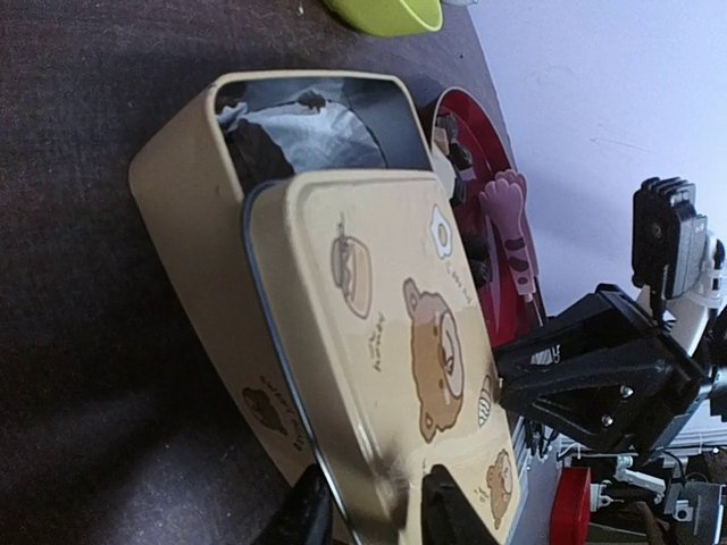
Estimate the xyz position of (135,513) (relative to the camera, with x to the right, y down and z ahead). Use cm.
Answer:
(-7.2, 7.0, 8.7)

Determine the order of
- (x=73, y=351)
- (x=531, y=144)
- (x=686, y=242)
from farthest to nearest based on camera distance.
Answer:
(x=531, y=144) > (x=686, y=242) > (x=73, y=351)

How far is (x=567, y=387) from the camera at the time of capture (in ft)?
0.520

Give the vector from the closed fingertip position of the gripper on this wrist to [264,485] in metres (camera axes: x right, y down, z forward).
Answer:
(-0.043, 0.025, 0.037)

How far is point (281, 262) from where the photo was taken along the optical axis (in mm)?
77

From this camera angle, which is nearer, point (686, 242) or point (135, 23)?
point (135, 23)

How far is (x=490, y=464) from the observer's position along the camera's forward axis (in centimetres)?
15.6

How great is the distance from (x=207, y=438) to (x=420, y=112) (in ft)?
0.836

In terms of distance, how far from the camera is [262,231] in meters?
0.077

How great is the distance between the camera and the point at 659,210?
5.50 inches

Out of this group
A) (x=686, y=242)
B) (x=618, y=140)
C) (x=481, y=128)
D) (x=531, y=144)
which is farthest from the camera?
(x=531, y=144)

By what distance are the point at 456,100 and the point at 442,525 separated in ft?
1.150

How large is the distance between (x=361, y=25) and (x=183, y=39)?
12.5cm

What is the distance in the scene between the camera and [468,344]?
6.00 inches

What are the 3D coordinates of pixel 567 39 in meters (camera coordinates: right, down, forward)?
(0.358, -0.451, 0.544)

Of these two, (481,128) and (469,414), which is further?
(481,128)

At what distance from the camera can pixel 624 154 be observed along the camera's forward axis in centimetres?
55.5

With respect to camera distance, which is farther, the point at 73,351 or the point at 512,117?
the point at 512,117

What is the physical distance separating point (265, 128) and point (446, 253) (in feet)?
0.277

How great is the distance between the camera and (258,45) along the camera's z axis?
0.497ft

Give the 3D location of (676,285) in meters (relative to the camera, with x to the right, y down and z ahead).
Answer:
(0.141, 0.001, 0.140)

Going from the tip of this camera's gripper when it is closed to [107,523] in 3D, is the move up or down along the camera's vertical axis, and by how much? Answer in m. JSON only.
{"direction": "down", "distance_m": 0.018}

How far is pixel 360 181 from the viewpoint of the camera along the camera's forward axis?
0.102 metres

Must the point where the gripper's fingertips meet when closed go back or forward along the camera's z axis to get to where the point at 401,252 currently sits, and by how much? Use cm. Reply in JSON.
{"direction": "forward", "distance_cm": 2.2}

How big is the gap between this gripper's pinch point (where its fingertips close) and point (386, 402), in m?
0.023

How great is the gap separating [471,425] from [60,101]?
0.615 ft

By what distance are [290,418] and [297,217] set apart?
65 millimetres
